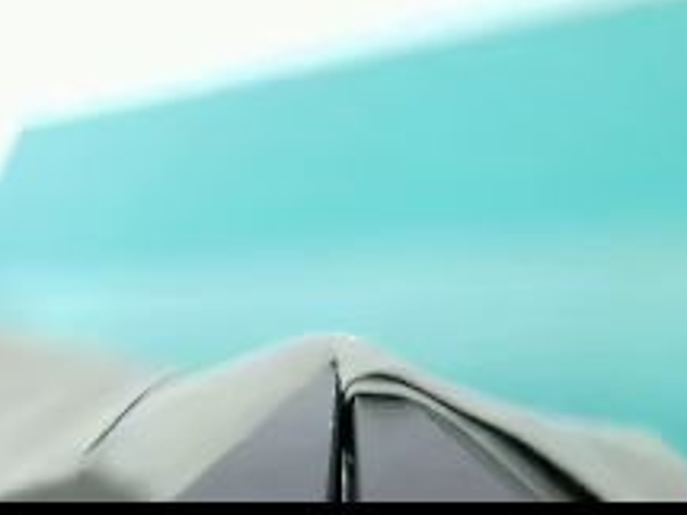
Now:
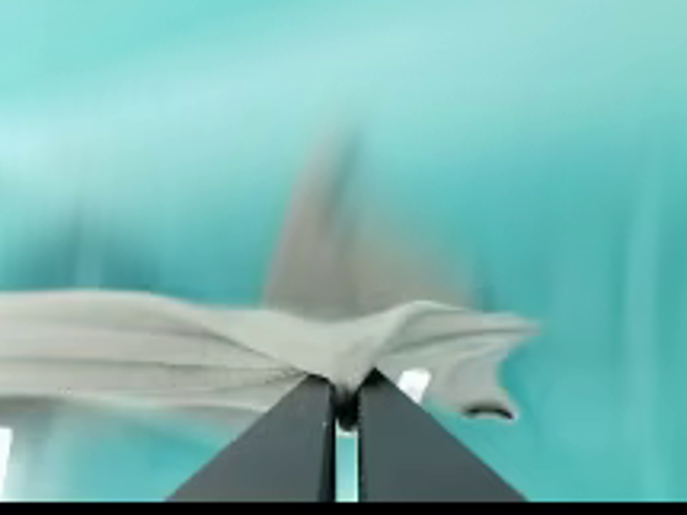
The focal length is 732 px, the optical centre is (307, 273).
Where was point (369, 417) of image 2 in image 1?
on the gripper
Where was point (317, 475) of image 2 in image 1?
on the gripper
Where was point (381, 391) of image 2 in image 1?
on the gripper
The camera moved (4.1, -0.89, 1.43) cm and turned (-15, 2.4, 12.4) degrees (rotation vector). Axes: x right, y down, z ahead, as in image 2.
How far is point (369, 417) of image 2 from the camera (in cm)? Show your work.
Same point in image 1: it moves with the camera, so can't triangulate
Estimated depth ≈ 13.7 cm
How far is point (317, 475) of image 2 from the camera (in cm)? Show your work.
Same point in image 1: it moves with the camera, so can't triangulate
Estimated depth ≈ 11.0 cm
